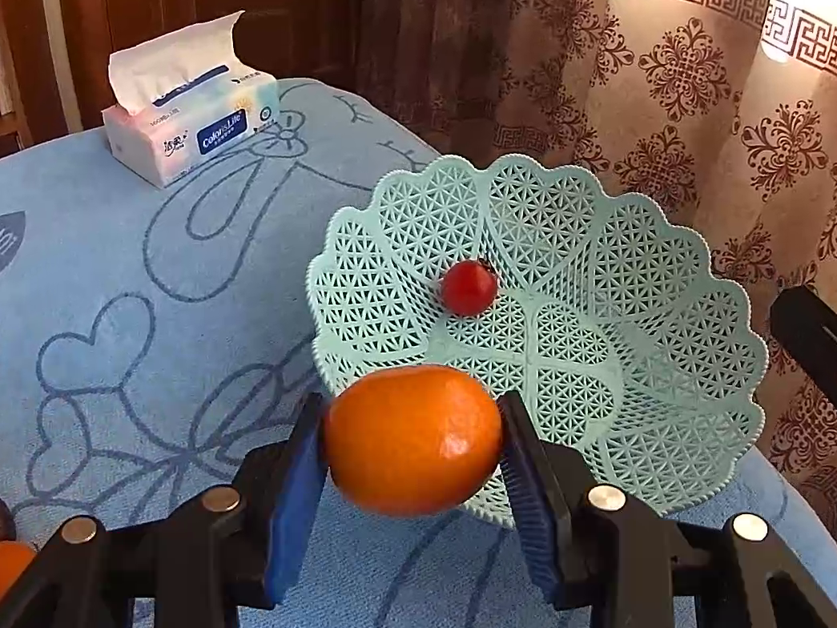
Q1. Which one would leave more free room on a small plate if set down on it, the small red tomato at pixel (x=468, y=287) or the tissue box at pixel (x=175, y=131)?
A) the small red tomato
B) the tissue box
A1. A) the small red tomato

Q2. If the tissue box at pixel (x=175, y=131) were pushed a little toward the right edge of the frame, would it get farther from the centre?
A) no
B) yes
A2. A) no

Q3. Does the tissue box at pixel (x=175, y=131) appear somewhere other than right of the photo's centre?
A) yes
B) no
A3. A) yes

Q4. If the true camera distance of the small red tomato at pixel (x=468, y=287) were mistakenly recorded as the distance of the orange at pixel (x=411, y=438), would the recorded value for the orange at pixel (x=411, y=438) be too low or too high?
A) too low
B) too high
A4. B) too high

